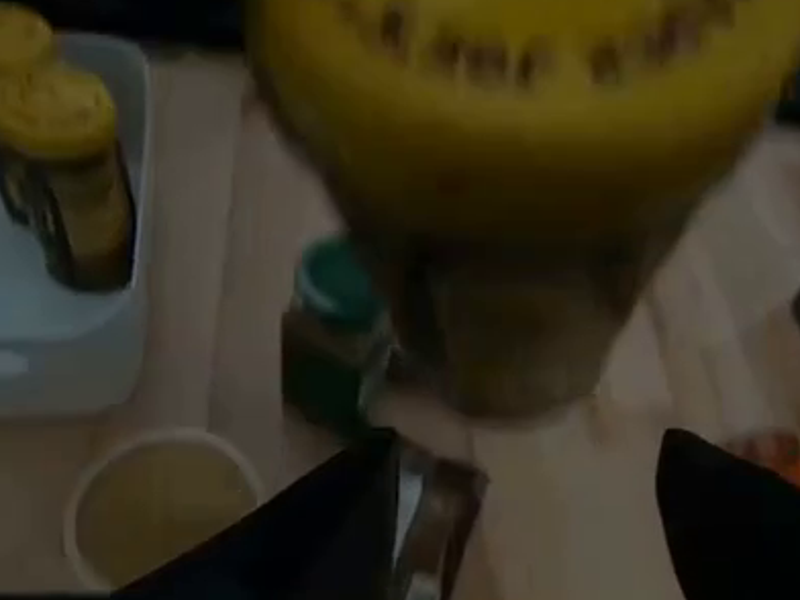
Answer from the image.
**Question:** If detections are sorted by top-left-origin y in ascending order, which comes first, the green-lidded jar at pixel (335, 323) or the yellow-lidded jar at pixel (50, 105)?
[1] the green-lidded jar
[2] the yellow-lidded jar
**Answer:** [2] the yellow-lidded jar

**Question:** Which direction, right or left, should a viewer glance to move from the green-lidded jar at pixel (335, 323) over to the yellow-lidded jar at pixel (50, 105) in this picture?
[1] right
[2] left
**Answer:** [2] left

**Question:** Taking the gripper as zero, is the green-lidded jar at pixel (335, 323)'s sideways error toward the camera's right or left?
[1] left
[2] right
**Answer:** [1] left

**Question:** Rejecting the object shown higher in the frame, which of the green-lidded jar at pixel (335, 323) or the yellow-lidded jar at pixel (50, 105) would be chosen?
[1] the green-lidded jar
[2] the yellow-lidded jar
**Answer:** [1] the green-lidded jar

